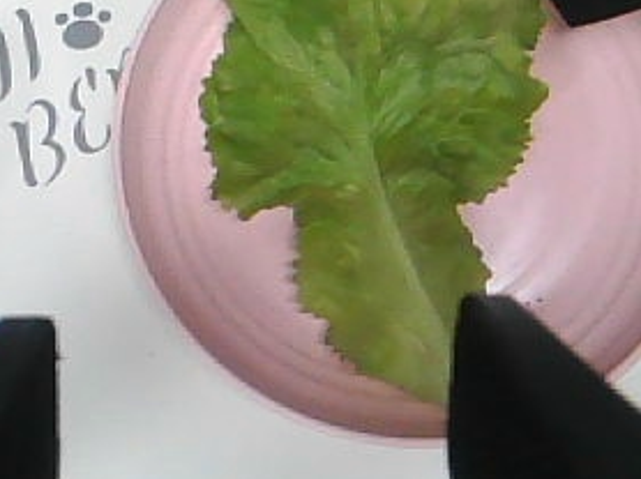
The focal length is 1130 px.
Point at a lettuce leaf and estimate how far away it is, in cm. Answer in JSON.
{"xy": [374, 95], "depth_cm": 38.8}
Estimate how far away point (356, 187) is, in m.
0.37
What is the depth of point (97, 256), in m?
0.40
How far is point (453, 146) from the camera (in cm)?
38.5
